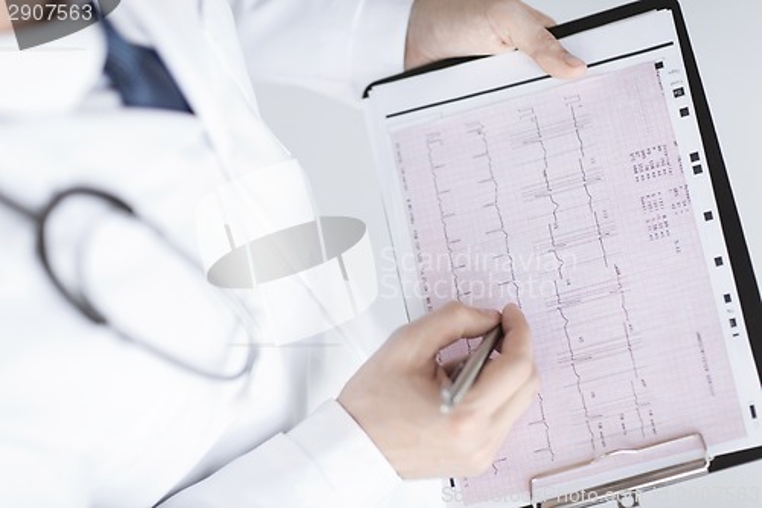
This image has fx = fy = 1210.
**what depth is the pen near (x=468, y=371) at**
~82.9 cm

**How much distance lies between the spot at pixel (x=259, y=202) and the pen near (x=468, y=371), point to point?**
~24.3 cm

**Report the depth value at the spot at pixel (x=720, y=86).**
~119.6 cm

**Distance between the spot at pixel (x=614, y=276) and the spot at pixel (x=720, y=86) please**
~35.5 cm

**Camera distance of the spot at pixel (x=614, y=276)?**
~93.4 cm

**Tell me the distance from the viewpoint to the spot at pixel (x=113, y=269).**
~84.5 cm

